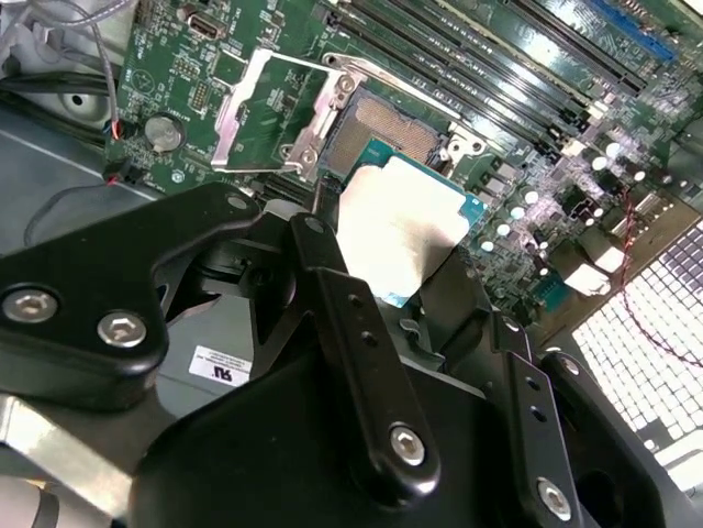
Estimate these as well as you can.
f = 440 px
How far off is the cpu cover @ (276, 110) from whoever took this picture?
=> It's 240 mm away.
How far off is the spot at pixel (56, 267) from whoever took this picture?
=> It's 66 mm away.
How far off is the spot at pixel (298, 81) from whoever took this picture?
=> It's 231 mm away.
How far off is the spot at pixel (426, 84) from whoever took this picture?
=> It's 228 mm away.
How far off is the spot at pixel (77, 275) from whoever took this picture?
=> It's 66 mm away.
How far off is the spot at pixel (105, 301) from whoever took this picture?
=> It's 65 mm away.
